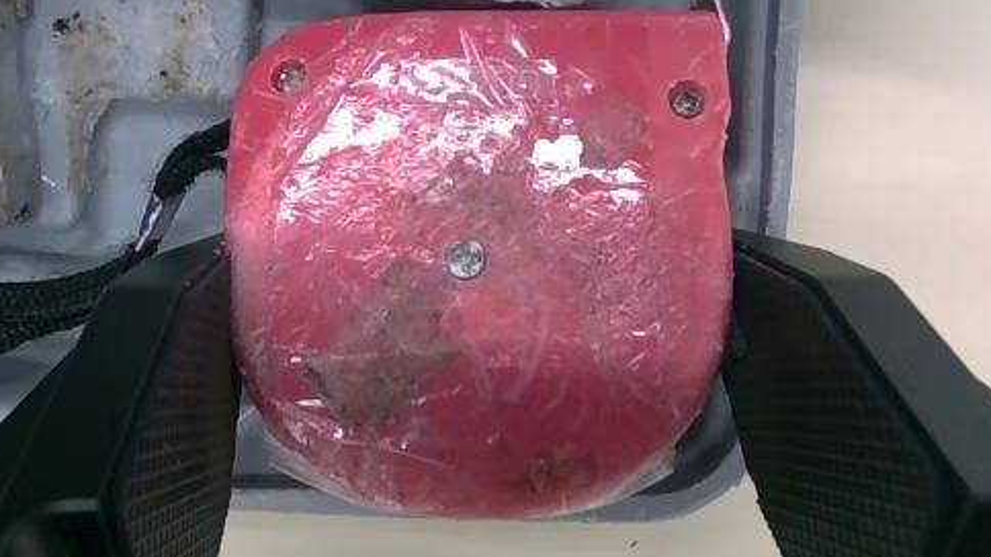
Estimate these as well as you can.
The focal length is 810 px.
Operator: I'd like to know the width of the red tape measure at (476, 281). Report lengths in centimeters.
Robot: 5.4 centimeters
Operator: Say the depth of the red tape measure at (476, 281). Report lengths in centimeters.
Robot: 8.6 centimeters
